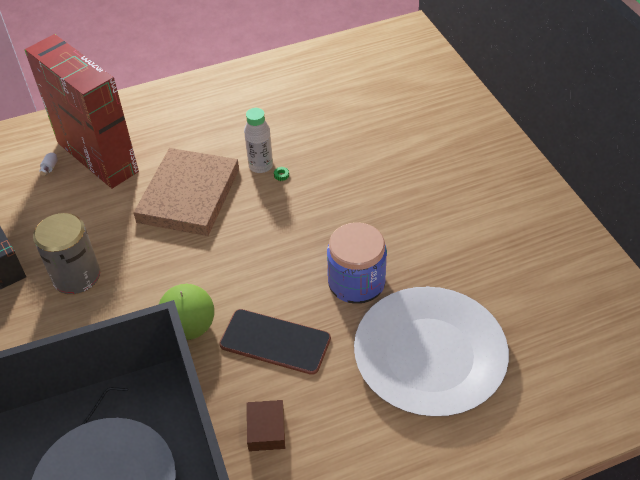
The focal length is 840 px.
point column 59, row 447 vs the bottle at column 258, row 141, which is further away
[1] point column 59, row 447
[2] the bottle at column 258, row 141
[2]
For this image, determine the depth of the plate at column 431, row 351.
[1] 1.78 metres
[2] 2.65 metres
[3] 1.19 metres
[3]
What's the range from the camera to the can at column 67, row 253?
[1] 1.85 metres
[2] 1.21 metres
[2]
